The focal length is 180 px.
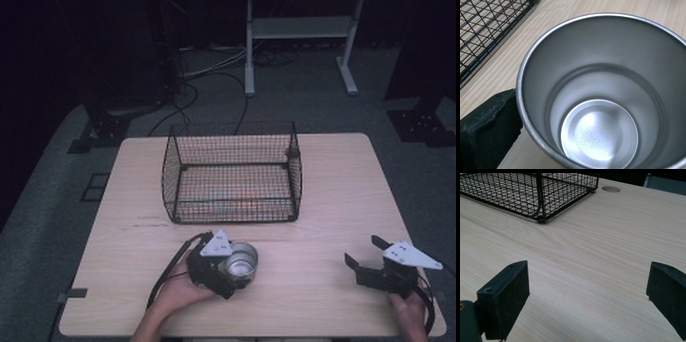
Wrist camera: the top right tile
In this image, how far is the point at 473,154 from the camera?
0.191ft

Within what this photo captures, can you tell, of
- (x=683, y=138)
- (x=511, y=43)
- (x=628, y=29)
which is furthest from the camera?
(x=511, y=43)

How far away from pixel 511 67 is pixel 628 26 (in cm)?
13.5

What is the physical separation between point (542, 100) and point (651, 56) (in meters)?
0.064

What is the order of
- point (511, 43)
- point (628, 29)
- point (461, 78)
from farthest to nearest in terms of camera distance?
point (511, 43) > point (461, 78) > point (628, 29)

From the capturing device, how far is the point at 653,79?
9.0 cm

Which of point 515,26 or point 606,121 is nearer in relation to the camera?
point 606,121

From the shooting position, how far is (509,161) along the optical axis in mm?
135

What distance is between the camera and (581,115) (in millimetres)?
120

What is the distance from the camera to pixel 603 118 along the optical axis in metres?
0.127

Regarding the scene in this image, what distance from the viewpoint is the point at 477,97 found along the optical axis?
6.58 inches

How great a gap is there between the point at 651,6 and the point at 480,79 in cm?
22.5

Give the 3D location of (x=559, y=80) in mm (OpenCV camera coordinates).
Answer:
(-7, -2, 97)

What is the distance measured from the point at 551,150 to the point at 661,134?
0.061m

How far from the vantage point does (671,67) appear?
87 millimetres

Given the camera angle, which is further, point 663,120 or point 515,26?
point 515,26

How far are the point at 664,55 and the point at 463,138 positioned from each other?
0.291 ft

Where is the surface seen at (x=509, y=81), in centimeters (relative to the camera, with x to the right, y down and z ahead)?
(-6.1, -0.3, 17.4)

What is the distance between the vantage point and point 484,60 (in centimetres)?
19.0

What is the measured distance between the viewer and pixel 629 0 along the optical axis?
0.236 meters

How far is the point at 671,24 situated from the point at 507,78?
0.200 m

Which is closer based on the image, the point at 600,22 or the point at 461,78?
the point at 600,22

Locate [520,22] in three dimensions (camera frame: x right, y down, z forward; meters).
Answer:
(-0.064, -0.076, 0.220)
